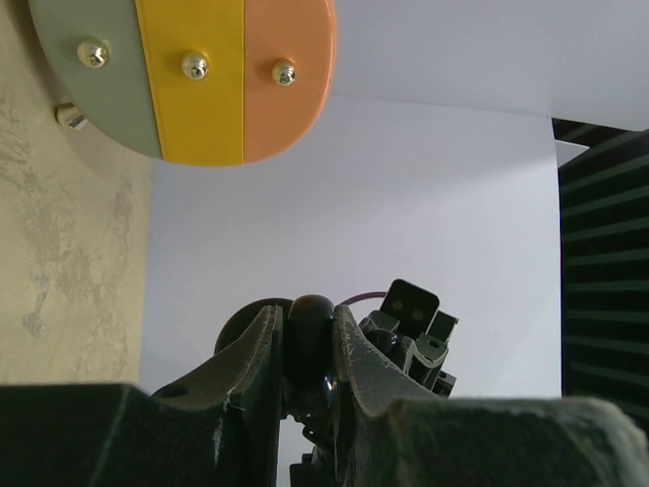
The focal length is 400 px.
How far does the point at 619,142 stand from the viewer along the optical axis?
2.018 m

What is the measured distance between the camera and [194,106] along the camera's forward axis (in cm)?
35.6

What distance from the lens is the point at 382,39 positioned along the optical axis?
696 millimetres

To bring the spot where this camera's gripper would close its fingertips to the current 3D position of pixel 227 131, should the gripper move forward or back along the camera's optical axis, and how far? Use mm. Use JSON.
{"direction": "forward", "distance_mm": 233}

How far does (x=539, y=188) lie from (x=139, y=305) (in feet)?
2.955

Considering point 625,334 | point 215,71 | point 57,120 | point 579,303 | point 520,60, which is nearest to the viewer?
point 215,71

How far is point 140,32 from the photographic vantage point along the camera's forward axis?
30.6 centimetres

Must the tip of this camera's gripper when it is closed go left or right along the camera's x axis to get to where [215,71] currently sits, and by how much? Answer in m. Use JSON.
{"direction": "left", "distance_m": 0.089}

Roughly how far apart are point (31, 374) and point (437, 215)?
2.445 ft

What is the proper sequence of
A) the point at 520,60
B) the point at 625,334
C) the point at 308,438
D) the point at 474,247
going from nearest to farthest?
the point at 308,438
the point at 520,60
the point at 474,247
the point at 625,334

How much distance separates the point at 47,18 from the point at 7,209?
0.484 ft

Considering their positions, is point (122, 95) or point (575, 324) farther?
point (575, 324)

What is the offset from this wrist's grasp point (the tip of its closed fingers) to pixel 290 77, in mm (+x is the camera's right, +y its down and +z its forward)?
(-26, -171, 191)

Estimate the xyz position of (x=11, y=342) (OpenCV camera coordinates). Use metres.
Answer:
(-0.255, 0.076, 0.312)

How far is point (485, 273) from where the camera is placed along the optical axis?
86.8 centimetres

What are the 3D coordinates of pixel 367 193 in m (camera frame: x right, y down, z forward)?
(0.080, -0.114, 0.838)

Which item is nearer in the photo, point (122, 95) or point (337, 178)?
point (122, 95)

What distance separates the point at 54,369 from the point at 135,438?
433 millimetres

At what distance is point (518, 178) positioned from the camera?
926 mm

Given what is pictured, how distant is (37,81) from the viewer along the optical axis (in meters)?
0.337

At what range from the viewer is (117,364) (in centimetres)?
56.2

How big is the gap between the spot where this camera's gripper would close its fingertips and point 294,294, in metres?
0.630

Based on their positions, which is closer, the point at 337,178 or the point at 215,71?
the point at 215,71

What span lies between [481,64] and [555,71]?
0.158 metres

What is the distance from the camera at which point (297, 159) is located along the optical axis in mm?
817

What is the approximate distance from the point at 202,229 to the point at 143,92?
0.432m

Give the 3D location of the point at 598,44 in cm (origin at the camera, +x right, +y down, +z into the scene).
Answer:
(48.8, -36.7, 70.6)
